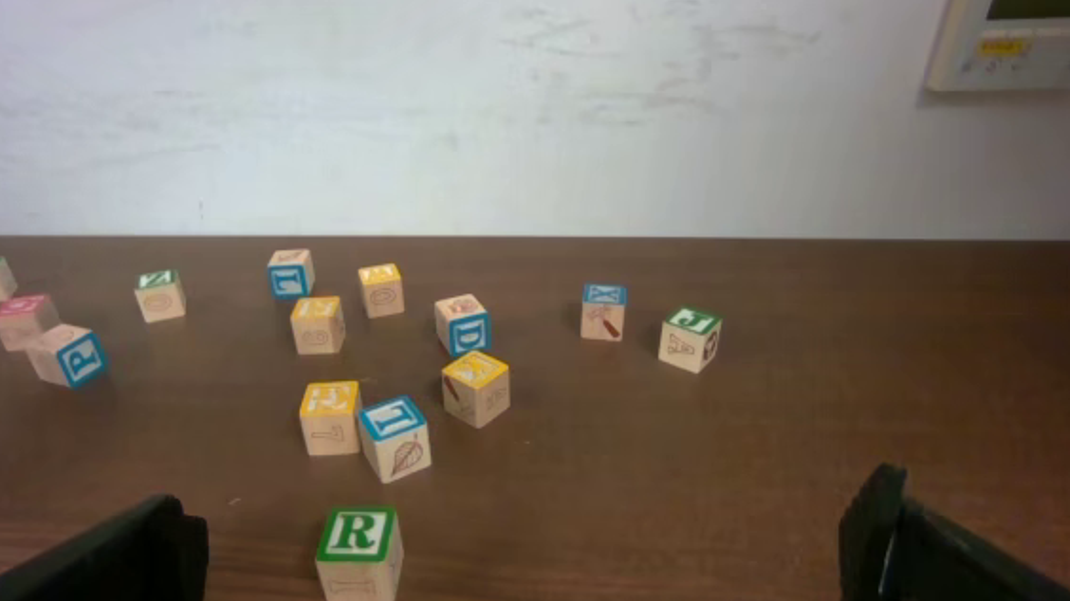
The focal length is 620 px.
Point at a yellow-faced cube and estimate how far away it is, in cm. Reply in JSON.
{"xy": [475, 378], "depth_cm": 36.8}
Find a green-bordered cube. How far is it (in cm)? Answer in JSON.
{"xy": [361, 537], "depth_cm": 26.6}
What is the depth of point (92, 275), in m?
0.577
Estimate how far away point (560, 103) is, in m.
0.566
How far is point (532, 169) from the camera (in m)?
0.599
